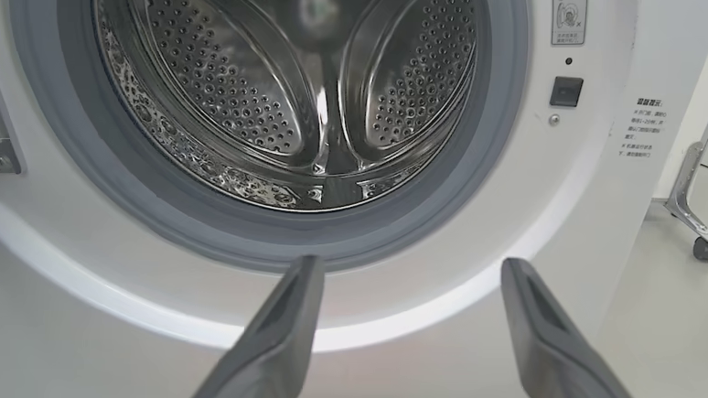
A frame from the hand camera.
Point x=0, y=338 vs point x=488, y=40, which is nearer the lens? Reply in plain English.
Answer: Of point x=0, y=338 and point x=488, y=40, the camera is closer to point x=488, y=40.
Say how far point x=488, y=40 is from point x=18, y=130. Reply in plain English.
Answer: distance from point x=488, y=40 to point x=18, y=130 is roughly 32.1 cm
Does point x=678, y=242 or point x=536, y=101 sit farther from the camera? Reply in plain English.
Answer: Comparing point x=536, y=101 and point x=678, y=242, the more distant object is point x=678, y=242.
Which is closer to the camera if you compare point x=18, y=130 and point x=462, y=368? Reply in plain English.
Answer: Between point x=18, y=130 and point x=462, y=368, the one more in the foreground is point x=18, y=130.
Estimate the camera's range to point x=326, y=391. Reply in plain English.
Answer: From where the picture was taken, point x=326, y=391 is about 44.7 cm away.
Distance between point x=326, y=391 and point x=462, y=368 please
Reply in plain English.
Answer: The distance separating point x=326, y=391 and point x=462, y=368 is roughly 14.0 cm.
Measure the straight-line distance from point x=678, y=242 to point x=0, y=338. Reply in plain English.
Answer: The distance separating point x=678, y=242 and point x=0, y=338 is roughly 126.1 cm.
